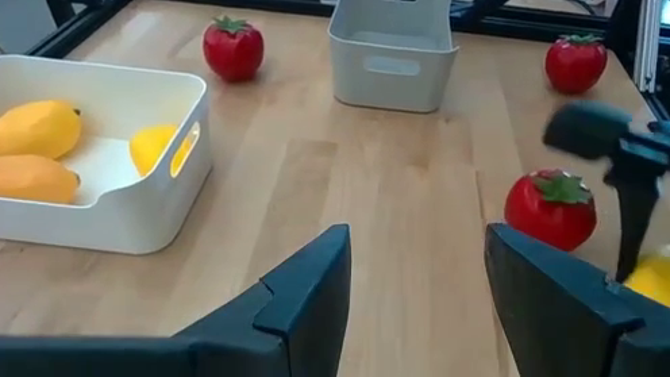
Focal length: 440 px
### In top-left-origin pixel coordinates, would checking whether the y of the red tomato at (551, 203) is below the y of the yellow fruit at (38, 129) numerically return true?
No

### If this photo were cut into a left photo and a right photo, which one, left or right, would the red tomato at (551, 203) mostly fit into?
Right

### Treated as a south-up map, would the yellow fruit at (38, 129) lie to the north of the red tomato at (551, 203)?
No

